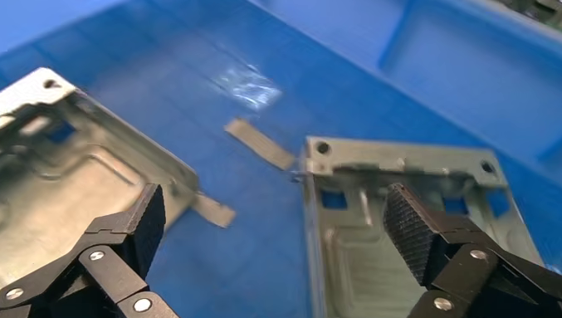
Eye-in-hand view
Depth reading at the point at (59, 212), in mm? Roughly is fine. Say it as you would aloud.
two hundred three millimetres

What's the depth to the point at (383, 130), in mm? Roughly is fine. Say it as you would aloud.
two hundred ninety-three millimetres

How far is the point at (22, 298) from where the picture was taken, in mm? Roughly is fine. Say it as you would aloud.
eighty-two millimetres

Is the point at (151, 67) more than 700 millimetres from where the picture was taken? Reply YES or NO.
NO

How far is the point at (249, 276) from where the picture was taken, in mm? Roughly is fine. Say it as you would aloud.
two hundred ten millimetres

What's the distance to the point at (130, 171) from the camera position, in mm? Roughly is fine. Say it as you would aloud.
two hundred thirty millimetres

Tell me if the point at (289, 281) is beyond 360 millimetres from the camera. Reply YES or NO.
NO

